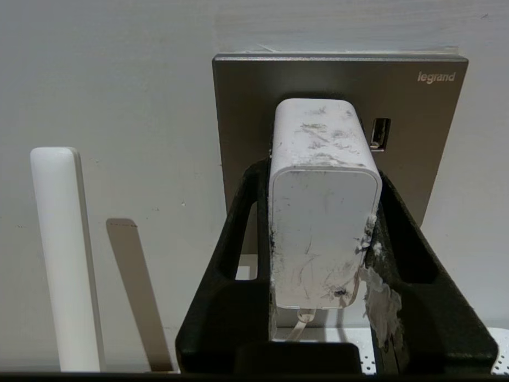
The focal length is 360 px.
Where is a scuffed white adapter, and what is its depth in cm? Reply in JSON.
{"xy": [323, 206], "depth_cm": 10.1}
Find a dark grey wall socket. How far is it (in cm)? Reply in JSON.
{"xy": [425, 113], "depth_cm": 13.5}
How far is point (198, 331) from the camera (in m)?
0.07
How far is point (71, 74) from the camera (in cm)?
13.2
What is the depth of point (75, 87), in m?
0.14
